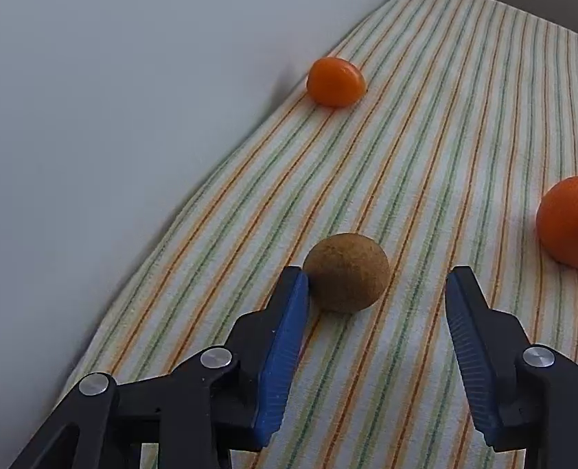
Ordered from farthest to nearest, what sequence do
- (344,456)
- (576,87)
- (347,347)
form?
(576,87) → (347,347) → (344,456)

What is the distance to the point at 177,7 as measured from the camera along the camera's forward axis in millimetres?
112

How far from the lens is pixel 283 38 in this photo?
0.179 metres

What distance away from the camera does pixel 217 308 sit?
5.45 inches

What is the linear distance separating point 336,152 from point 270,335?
0.349ft

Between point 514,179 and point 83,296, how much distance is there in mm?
182

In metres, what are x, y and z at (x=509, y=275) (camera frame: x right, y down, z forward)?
(0.080, 0.017, 0.141)

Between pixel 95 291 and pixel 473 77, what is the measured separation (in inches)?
8.58

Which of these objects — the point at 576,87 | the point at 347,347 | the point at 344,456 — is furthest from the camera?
the point at 576,87

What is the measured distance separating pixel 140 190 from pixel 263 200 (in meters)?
0.048

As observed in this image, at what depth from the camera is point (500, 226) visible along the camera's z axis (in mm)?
155

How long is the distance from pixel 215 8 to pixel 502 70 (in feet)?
0.603

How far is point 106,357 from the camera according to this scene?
129mm

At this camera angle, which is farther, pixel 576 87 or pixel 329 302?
pixel 576 87

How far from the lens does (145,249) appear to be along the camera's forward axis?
15.4cm

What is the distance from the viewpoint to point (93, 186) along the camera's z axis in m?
0.117

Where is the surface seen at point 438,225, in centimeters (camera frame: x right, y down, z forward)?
(5.7, -0.3, 15.5)

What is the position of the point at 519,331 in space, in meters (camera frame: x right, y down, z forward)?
(0.049, 0.023, 0.081)

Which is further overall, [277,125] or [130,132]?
[277,125]

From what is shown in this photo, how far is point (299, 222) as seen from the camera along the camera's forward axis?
6.21 inches

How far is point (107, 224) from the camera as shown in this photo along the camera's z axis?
5.12 inches

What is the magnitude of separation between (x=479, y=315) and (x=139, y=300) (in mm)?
109

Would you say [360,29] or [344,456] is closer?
[344,456]
